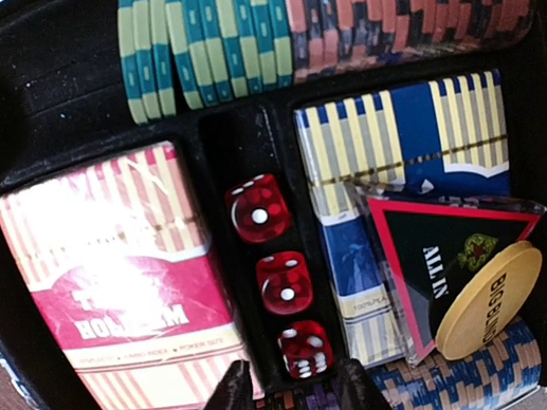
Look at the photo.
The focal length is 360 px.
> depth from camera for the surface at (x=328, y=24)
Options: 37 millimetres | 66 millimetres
66 millimetres
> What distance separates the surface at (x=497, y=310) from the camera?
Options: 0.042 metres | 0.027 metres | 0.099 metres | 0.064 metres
0.099 metres
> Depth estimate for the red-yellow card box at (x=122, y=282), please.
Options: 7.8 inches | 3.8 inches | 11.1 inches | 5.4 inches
3.8 inches
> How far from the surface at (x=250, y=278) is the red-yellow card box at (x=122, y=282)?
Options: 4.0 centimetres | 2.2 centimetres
4.0 centimetres
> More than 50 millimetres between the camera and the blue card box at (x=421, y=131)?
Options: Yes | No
Yes
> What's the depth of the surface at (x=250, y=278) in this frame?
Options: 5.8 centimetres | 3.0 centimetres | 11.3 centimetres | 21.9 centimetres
11.3 centimetres
